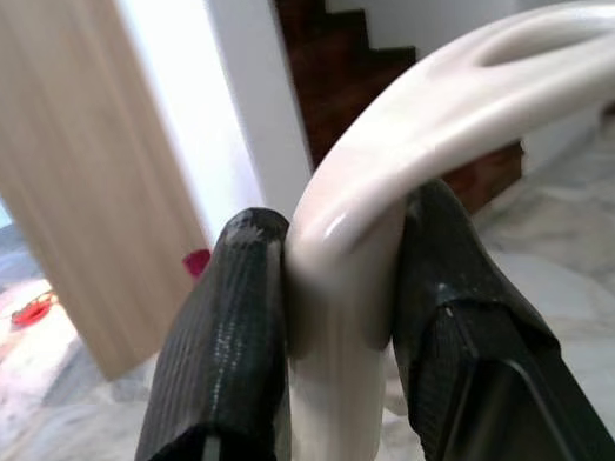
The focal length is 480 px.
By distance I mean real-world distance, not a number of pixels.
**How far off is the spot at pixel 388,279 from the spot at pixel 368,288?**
0.4 cm

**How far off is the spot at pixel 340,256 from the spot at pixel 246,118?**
91.5 cm

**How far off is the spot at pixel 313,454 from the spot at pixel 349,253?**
5.7 cm

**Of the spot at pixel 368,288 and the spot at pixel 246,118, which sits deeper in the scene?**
the spot at pixel 246,118

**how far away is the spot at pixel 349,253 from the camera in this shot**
6.9 cm

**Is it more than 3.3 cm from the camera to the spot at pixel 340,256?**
yes

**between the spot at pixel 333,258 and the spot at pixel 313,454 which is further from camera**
the spot at pixel 313,454

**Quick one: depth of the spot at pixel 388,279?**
7.4 cm

